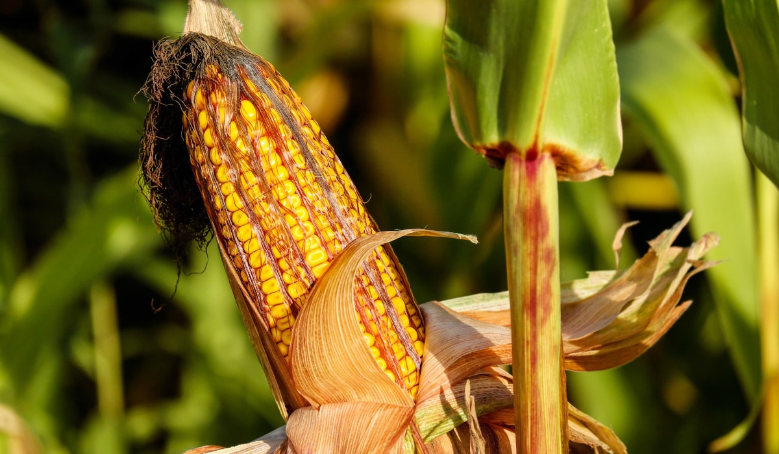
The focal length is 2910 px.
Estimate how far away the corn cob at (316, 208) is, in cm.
95.0
